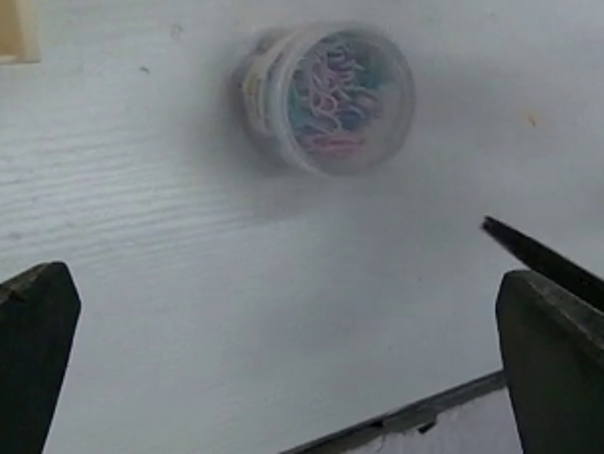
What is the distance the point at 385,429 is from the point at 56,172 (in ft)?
0.718

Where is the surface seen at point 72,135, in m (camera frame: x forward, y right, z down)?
(0.290, -0.086, -0.035)

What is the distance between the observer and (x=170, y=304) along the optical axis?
0.329 meters

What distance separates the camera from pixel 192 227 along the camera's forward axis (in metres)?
0.325

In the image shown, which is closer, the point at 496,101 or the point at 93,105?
the point at 93,105

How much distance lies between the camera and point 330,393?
1.261 feet

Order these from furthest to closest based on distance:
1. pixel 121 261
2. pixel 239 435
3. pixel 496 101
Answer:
1. pixel 496 101
2. pixel 239 435
3. pixel 121 261

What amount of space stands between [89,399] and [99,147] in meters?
0.105

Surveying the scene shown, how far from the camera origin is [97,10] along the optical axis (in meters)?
0.283

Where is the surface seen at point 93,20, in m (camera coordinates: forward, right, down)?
(0.283, -0.077, -0.076)

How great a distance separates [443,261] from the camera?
39.8cm

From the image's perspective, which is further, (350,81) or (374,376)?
(374,376)

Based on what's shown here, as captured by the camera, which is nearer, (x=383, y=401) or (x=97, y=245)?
(x=97, y=245)

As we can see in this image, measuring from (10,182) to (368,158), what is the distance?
0.135 m

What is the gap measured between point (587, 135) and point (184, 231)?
23.8 centimetres

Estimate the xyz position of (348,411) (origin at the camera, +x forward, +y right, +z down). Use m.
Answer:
(0.393, 0.023, 0.092)

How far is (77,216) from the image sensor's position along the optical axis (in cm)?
30.0

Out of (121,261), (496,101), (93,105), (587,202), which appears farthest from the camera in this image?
(587,202)

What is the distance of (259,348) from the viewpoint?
35.6 centimetres

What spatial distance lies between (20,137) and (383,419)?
0.233 metres

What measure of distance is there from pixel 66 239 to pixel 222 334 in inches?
3.27

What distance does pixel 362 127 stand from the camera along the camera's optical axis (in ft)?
1.003

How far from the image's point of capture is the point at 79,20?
0.281 m
